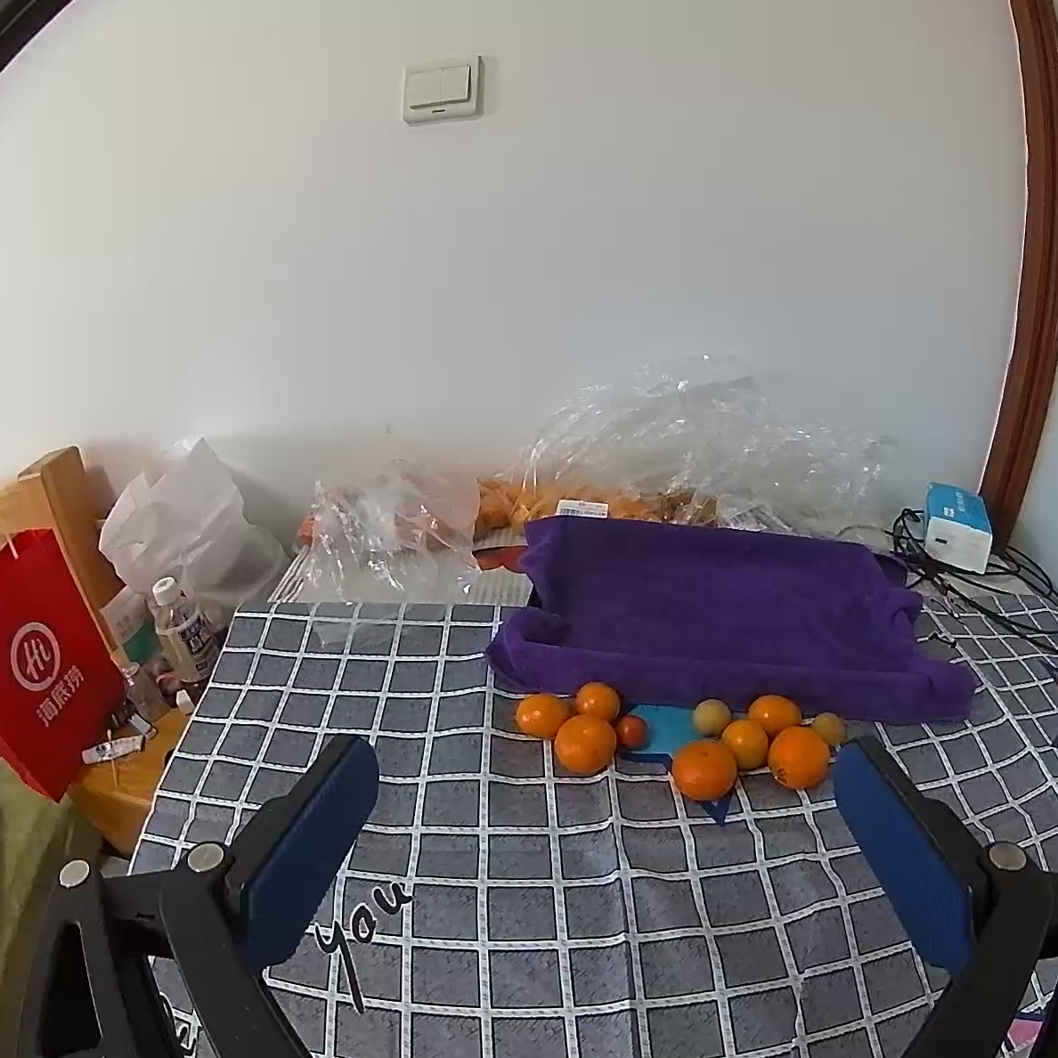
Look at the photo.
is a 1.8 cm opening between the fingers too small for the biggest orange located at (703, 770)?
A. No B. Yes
B
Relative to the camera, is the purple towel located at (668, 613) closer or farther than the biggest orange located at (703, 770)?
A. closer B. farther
B
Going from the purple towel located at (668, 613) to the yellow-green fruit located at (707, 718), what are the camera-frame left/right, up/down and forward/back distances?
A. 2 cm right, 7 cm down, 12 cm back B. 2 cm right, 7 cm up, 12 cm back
A
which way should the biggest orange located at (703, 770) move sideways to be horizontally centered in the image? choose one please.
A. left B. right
A
